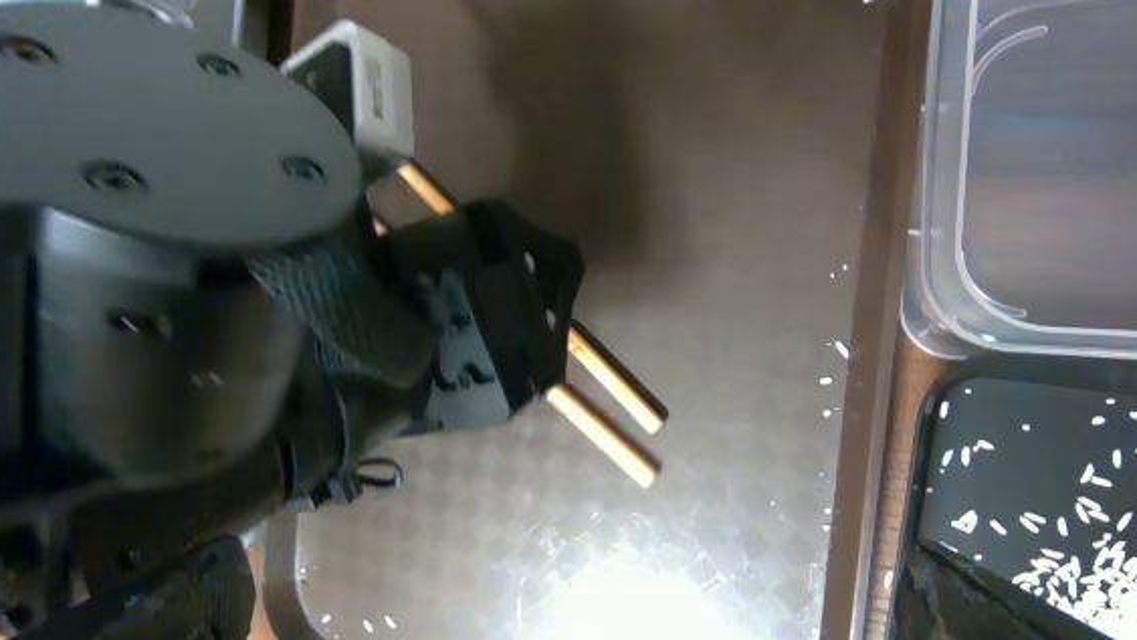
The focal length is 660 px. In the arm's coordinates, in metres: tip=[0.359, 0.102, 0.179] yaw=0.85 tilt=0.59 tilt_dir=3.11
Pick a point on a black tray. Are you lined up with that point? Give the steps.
Black tray: pixel (1008, 392)
Spot straight below the gripper: (748, 449)
Gap right in the image ≈ 0.090 m
Gap up in the image ≈ 0.025 m
Image right, in the arm's axes = (cos(yaw), sin(yaw)) = (cos(0.85), sin(0.85)) = (0.660, 0.751)
Image up, in the arm's axes = (-sin(yaw), cos(yaw)) = (-0.751, 0.660)
Move = gap right * image right + gap up * image up = 0.090 * (0.660, 0.751) + 0.025 * (-0.751, 0.660) = (0.041, 0.084) m
Target = tip + move = (0.359, 0.102) + (0.041, 0.084) = (0.400, 0.186) m
Distance to move = sqrt(0.041^2 + 0.084^2) = 0.093 m
Lined up (within 0.02 m)? 0.093 >= 0.02, so no
